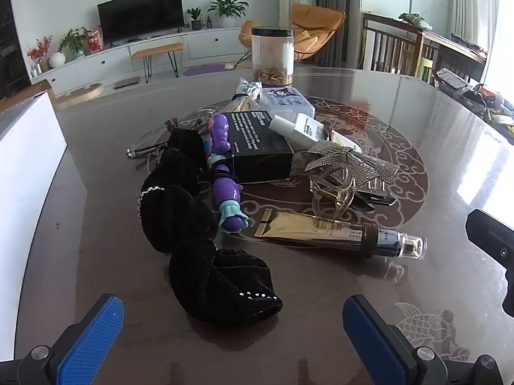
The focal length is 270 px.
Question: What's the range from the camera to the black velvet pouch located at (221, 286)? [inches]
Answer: 6.1 in

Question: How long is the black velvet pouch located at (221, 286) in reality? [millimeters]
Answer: 75 mm

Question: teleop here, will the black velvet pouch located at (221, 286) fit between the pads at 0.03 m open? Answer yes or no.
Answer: No

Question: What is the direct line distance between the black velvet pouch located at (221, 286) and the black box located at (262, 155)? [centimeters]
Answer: 15.6 cm

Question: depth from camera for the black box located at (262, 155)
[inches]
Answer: 10.4 in

